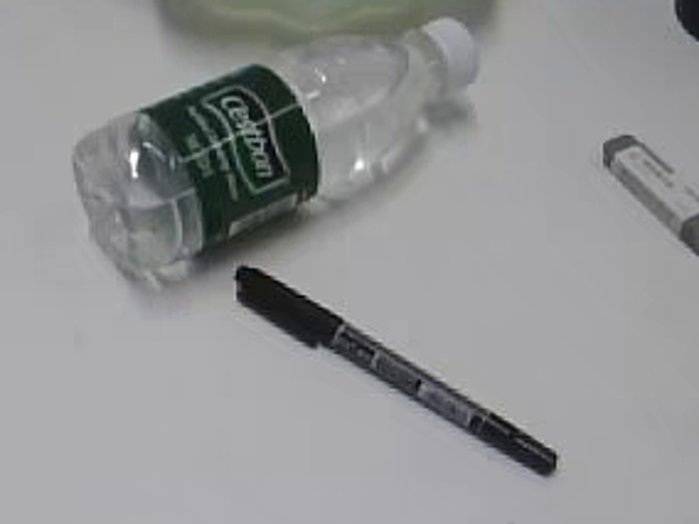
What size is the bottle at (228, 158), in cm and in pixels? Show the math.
True size ≈ 17.5 cm
Endpoints: (90, 218), (475, 54)
Apparent size = √((475 - 90)² + (218 - 54)²) = 418 px
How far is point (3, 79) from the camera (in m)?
0.547
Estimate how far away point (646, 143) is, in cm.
52.8
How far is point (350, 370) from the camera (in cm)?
44.2
